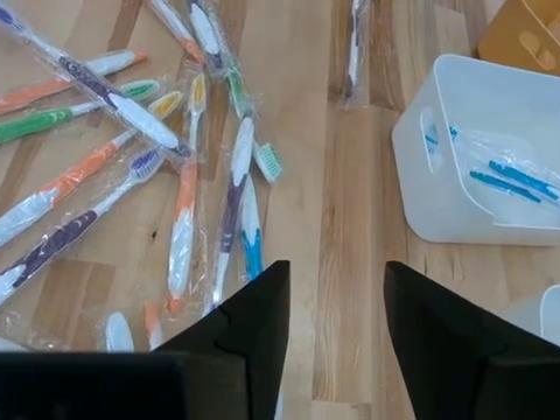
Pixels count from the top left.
Input: Judged from the camera's view, is the sentence 'the plastic-wrapped toothbrush @ (124, 106) is not on the gripper's left' false or true?
Options: true | false
Output: false
Input: Where would you grab the white bin @ (484, 97), its right or left side, to pull it out toward the nearest side edge of the image?
Options: left | right
Output: right
Input: Which of the image's two halves, right or left, should you print if you want the plastic-wrapped toothbrush @ (124, 106) out of the print?
Options: left | right
Output: right
